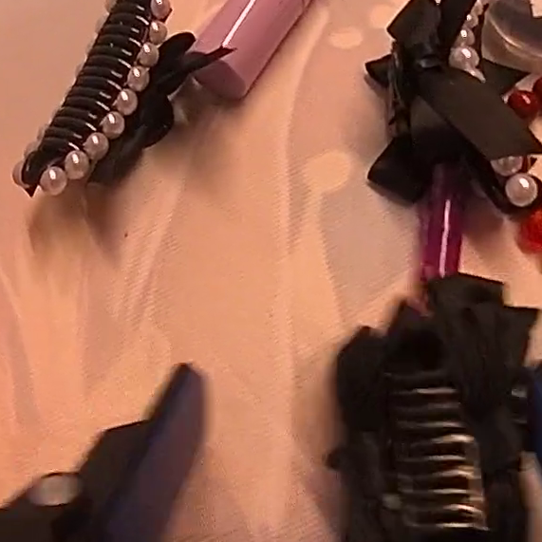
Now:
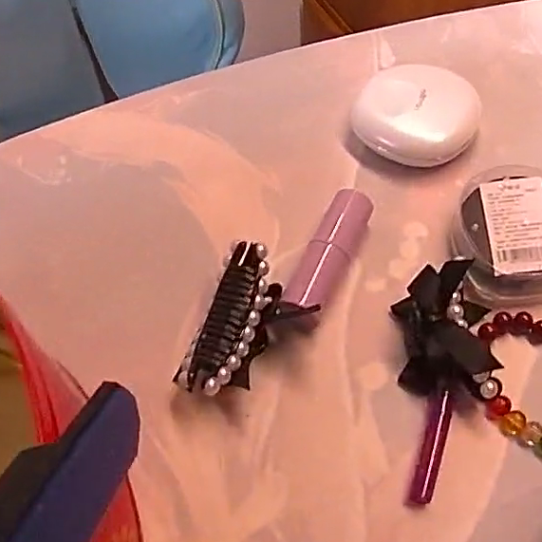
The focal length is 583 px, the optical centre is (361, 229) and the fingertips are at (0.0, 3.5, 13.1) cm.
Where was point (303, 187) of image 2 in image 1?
out of view
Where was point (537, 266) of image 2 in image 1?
out of view
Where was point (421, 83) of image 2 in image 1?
out of view
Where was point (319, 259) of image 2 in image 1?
out of view
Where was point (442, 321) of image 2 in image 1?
[440, 68]
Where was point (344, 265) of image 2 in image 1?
[296, 8]
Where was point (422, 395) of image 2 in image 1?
[409, 202]
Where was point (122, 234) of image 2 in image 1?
[21, 11]
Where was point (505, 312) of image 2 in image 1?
out of view
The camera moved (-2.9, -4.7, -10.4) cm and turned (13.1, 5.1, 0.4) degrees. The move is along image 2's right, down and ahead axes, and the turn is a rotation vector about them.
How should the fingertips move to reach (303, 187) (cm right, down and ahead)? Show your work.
In image 1: out of view, so can't triangulate
Estimated depth ≈ 33.6 cm
Right of the camera = (x − centre x) × depth ÷ focal length = (303 − 361) × 33.6 ÷ 583 = -3.3 cm
Down from the camera = (y − centre y) × depth ÷ focal length = (187 − 229) × 33.6 ÷ 583 = -2.4 cm
From the fingertips = (right, down, depth) − fingertips = (-3.3, -2.4, 33.6) − (0.0, 3.5, 13.1) = (-3.3, -5.9, 20.5) cm
Would closing now pinch that exact spot? no
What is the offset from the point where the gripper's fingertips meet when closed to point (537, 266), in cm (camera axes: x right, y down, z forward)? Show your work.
In image 1: out of view, so can't triangulate
Estimated depth ≈ 27.5 cm
Right of the camera ≈ 8.6 cm
Down from the camera ≈ 1.8 cm
From the fingertips = (right, down, depth) − fingertips = (8.6, 1.8, 27.5) − (0.0, 3.5, 13.1) = (8.6, -1.7, 14.4) cm
Would closing now pinch that exact spot? no
